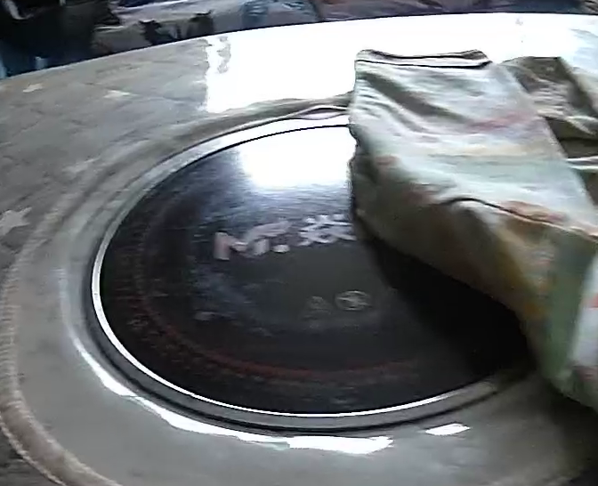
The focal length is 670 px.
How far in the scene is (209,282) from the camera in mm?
291

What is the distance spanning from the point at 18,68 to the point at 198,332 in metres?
1.404

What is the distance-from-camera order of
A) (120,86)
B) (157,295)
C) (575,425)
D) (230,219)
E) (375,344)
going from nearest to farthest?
1. (575,425)
2. (375,344)
3. (157,295)
4. (230,219)
5. (120,86)

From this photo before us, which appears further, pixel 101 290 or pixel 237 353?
pixel 101 290

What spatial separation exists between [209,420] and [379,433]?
0.059m

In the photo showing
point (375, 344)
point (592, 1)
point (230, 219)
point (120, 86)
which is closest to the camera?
point (375, 344)

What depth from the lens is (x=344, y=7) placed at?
1760 millimetres

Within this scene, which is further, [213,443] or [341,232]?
[341,232]

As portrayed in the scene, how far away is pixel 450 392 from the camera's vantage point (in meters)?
0.219

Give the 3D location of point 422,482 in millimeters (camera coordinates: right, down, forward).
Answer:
(37, 72, 189)

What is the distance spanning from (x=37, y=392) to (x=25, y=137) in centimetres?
27.6

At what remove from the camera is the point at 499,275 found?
23.4 centimetres

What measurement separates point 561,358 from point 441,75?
0.274 metres

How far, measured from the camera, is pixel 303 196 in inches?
13.44

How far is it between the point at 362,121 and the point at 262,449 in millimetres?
193

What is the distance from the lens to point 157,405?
0.232m

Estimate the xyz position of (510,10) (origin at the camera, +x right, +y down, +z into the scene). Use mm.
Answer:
(589, -703, 1794)

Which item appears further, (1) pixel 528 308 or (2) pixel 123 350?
(2) pixel 123 350

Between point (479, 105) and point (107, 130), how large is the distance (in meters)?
0.247

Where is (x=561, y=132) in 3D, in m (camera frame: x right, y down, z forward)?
(0.150, -0.069, 0.364)

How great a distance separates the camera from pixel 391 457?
0.199 metres

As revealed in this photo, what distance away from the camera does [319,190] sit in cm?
34.5

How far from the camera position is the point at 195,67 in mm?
532
